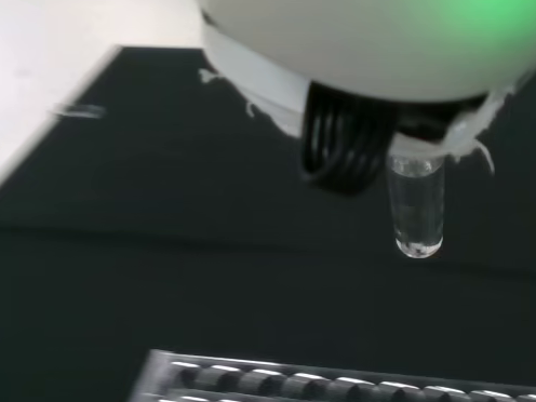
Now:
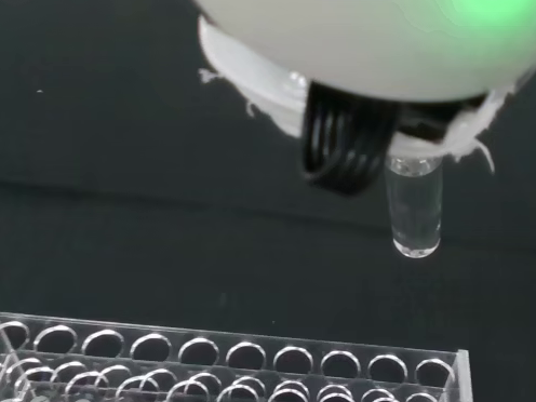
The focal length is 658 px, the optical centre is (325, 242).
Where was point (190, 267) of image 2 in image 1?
[327, 309]
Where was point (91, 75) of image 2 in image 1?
[222, 133]
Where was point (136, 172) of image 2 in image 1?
[270, 221]
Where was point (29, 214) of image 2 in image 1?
[179, 263]
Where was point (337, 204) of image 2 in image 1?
[463, 246]
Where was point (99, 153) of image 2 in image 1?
[236, 206]
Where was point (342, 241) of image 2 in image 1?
[471, 282]
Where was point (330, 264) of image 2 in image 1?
[461, 304]
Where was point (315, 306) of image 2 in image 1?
[450, 346]
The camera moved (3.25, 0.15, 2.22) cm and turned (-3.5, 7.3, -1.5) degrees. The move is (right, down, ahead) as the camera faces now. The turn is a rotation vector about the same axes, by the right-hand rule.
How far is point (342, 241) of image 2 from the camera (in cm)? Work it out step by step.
Match in image 1: (471, 282)
Lens distortion: small
Corrected for the turn = (471, 282) rotated by (3.5, -7.3, 1.5) degrees = (384, 244)
Parallax in x = 384 - 342 = 42 px
Pixels from centre = 384 - 325 = 59 px
Depth = (focal length × move right - pixels from centre × move ahead) / parallax = (658 × 3.25 - 59 × 2.22) / 42 = (2138.5 - 130.98) / 42 = 2007.52 / 42 = 47.8 cm
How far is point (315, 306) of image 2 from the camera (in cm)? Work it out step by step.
Match in image 1: (450, 346)
Lens distortion: small
Corrected for the turn = (450, 346) rotated by (3.5, -7.3, 1.5) degrees = (362, 306)
Parallax in x = 362 - 315 = 47 px
Pixels from centre = 362 - 325 = 37 px
Depth = (focal length × move right - pixels from centre × move ahead) / parallax = (658 × 3.25 - 37 × 2.22) / 47 = (2138.5 - 82.14) / 47 = 2056.36 / 47 = 43.8 cm
